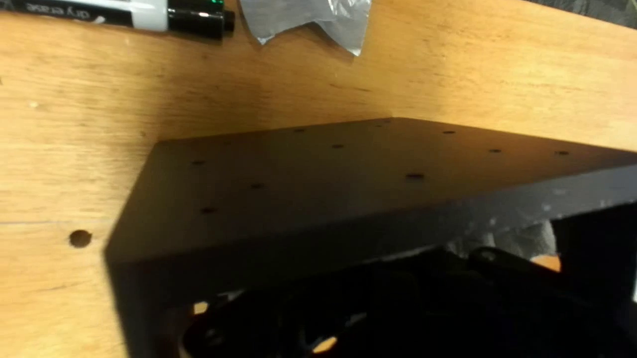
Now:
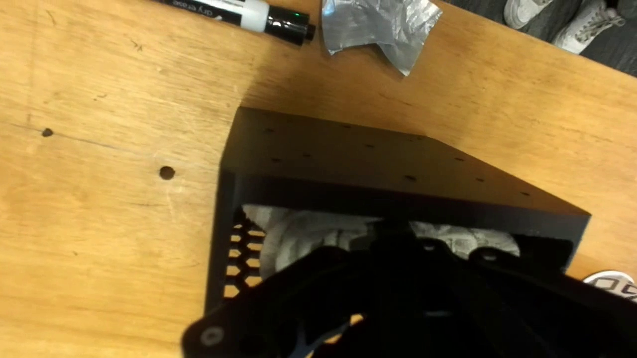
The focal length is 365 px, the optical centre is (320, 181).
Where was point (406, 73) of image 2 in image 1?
[357, 53]
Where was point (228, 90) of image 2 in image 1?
[138, 114]
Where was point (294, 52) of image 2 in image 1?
[214, 51]
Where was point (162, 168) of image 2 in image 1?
[72, 234]
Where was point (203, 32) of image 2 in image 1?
[86, 45]
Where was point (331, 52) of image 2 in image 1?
[262, 42]
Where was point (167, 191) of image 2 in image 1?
[86, 262]
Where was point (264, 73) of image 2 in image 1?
[181, 85]
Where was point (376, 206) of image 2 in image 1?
moved
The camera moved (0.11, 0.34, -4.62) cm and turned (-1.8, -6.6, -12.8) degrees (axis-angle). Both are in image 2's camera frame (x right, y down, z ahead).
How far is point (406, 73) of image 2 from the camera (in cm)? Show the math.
In image 1: (357, 53)
Lens distortion: small
Corrected for the turn = (357, 53) rotated by (1.8, 6.6, 12.8) degrees = (430, 54)
Disparity in x = 430 - 406 = 24 px
Pixels from centre = 430 - 320 = 110 px
Depth = (focal length * move right - pixels from centre * move ahead) / disparity = (365 * 0.11 - 110 * (-4.62)) / 24 = (40.15 - (-508.2)) / 24 = 548.35 / 24 = 22.8 cm
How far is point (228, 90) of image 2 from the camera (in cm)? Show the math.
In image 1: (138, 114)
Lens distortion: small
Corrected for the turn = (138, 114) rotated by (1.8, 6.6, 12.8) degrees = (206, 73)
Disparity in x = 206 - 228 = -22 px
Pixels from centre = 206 - 320 = -114 px
Depth = (focal length * move right - pixels from centre * move ahead) / disparity = (365 * 0.11 - (-114) * (-4.62)) / (-22) = (40.15 - 526.68) / (-22) = -486.53 / (-22) = 22.1 cm
